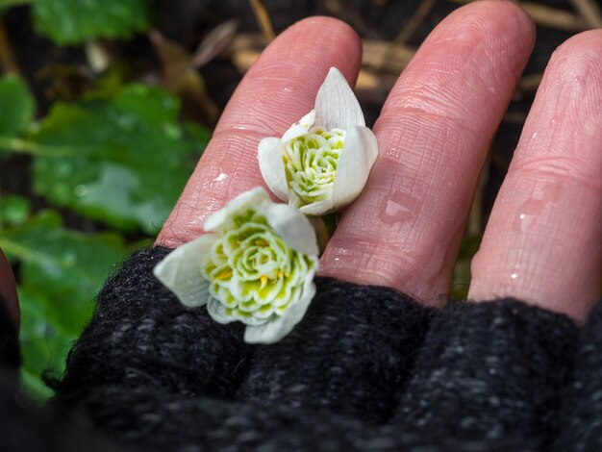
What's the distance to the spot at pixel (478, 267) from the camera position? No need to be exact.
6 inches

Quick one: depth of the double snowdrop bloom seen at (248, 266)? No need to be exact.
6 inches

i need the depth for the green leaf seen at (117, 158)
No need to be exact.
10 inches

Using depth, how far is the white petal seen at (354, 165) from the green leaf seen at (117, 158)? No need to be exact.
4 inches

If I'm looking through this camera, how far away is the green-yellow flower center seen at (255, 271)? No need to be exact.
6 inches

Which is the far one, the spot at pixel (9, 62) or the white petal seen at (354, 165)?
The spot at pixel (9, 62)

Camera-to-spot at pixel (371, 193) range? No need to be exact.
7 inches

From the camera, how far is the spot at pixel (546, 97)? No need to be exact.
7 inches

